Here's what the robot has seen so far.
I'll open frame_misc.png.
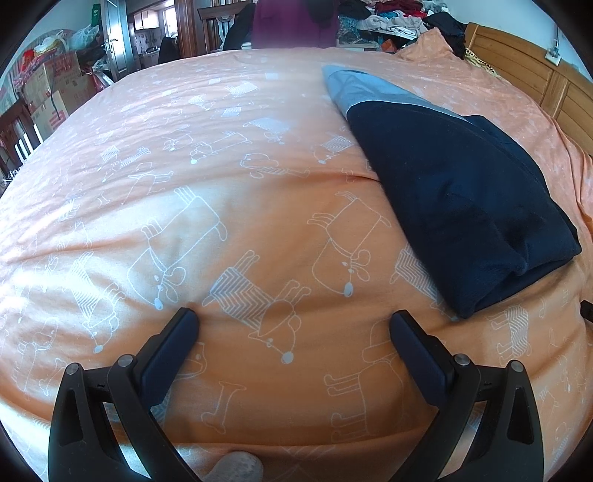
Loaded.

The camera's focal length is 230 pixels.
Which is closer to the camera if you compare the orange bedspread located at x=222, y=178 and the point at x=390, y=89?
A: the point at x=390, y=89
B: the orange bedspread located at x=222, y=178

B

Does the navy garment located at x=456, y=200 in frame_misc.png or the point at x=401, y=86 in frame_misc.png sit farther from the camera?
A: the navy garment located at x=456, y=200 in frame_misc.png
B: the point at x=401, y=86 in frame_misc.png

B

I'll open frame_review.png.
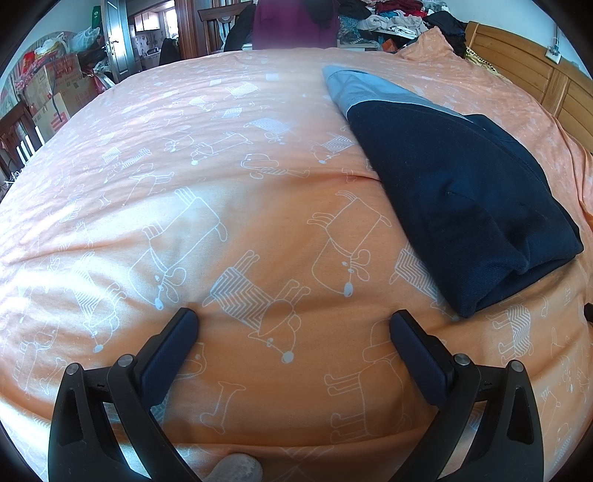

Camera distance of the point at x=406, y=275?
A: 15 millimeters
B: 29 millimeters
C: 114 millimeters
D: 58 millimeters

C

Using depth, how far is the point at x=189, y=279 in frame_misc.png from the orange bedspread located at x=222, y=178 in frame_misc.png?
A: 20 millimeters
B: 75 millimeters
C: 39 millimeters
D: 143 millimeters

B

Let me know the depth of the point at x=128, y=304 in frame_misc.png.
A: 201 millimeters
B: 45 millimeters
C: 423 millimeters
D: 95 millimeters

D

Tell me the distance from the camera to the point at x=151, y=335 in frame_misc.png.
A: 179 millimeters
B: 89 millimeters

B

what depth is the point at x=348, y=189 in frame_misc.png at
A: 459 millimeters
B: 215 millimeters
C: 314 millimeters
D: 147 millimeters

D

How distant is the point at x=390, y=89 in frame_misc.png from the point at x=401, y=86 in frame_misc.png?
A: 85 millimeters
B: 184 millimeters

B

